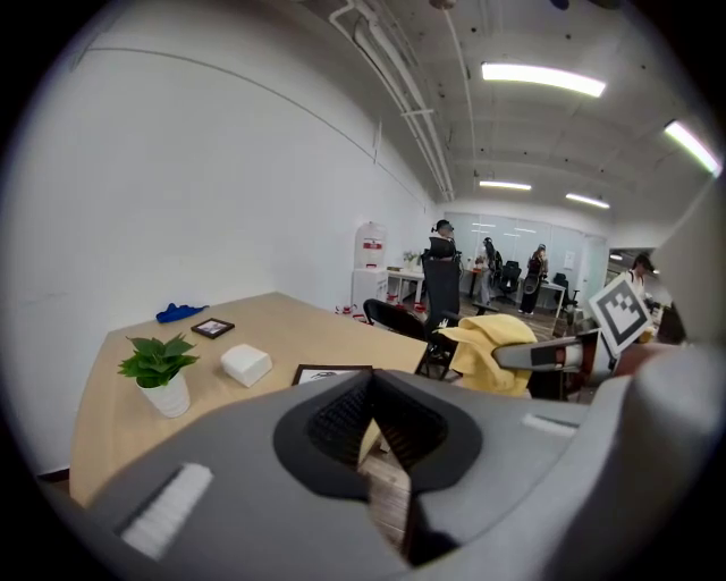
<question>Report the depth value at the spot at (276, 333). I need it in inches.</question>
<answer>23 inches, roughly.</answer>
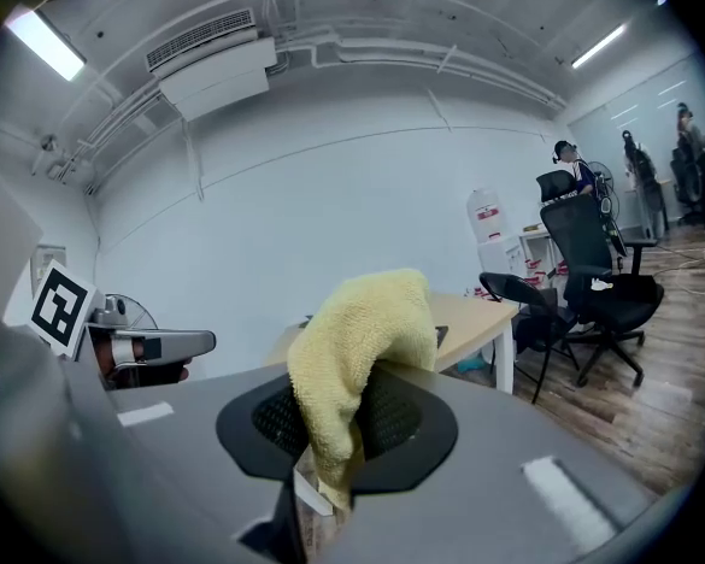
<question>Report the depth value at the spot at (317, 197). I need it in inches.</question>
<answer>53 inches, roughly.</answer>
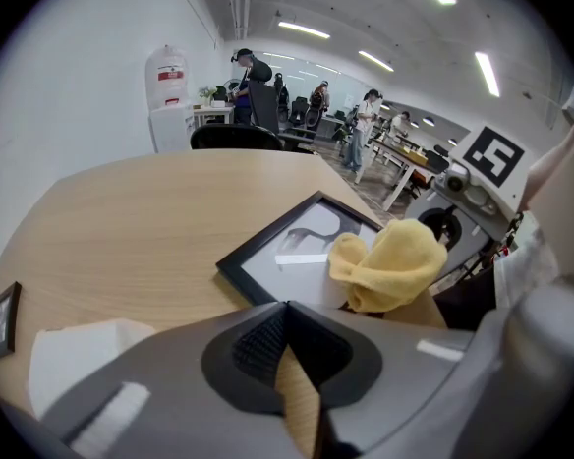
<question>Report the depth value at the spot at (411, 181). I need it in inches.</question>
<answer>90 inches, roughly.</answer>
